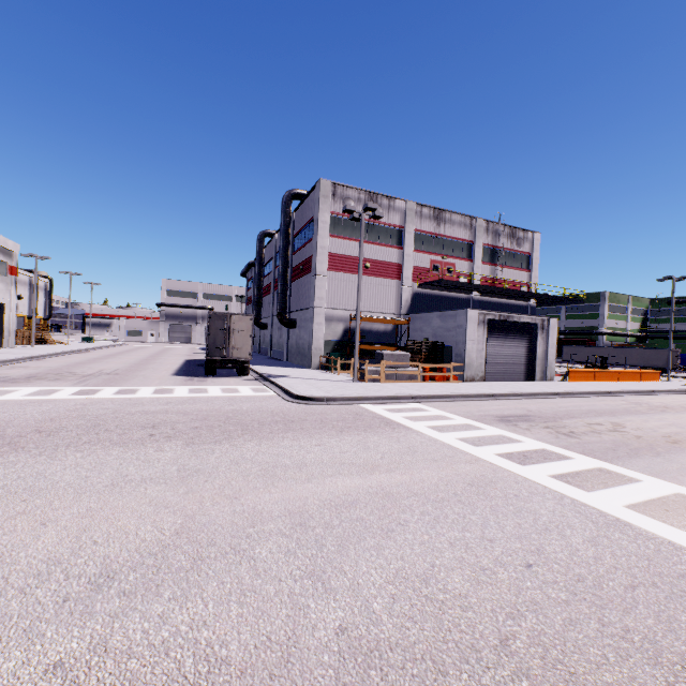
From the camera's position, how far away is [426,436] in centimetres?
983

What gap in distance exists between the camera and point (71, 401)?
40.0 ft

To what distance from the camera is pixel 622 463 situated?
27.2 ft

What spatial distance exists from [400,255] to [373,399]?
60.7ft

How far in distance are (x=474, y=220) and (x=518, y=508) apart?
108ft

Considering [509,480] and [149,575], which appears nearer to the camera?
[149,575]

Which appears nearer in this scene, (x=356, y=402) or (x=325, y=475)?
(x=325, y=475)

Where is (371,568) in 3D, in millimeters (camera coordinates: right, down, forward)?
(331, 2626, 3992)

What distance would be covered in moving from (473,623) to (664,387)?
3281 cm

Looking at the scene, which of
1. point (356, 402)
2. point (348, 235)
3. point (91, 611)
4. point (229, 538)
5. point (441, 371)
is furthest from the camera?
point (348, 235)

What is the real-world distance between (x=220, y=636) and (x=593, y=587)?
3.98 metres

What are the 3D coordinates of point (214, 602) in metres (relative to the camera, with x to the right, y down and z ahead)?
(-1.26, 2.55, 3.37)

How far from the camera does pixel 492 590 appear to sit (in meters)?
3.74

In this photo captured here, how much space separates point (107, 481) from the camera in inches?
233

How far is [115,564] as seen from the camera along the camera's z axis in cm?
385

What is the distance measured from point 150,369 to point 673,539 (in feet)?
85.8

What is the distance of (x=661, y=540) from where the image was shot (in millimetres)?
4906

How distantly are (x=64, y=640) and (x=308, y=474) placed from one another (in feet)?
13.6

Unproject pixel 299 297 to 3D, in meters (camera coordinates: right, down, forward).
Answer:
(-3.98, -4.17, 31.42)

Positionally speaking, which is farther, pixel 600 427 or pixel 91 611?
pixel 600 427

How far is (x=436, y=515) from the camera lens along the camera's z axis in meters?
5.33

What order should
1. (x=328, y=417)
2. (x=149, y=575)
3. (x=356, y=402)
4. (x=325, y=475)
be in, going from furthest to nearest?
(x=356, y=402) → (x=328, y=417) → (x=325, y=475) → (x=149, y=575)

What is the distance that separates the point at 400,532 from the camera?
479 cm
